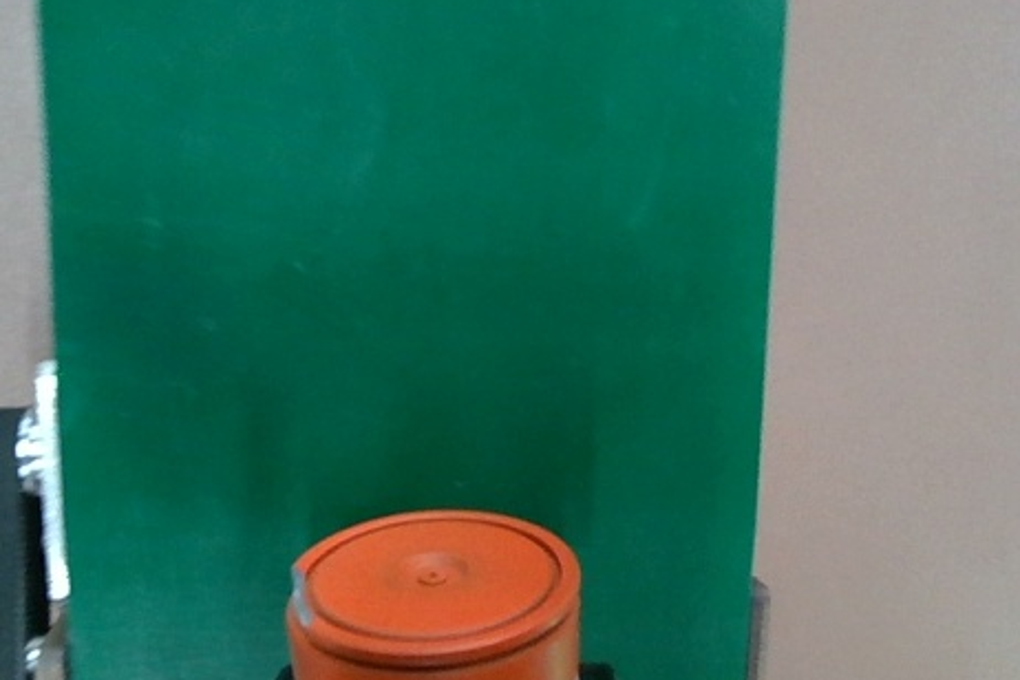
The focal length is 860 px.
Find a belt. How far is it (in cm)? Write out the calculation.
Position in the image: (407, 179)
Opposite edges: (56, 332), (767, 332)
Size in pixels = 767 - 56 = 711 px
Actual size ≈ 14.4 cm
Distance from the camera = focal length · actual size / size in pixels = 860 · 14.4 / 711 = 17.4 cm
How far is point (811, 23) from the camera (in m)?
0.26
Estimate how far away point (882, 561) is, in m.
0.30
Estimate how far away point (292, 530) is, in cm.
17.7
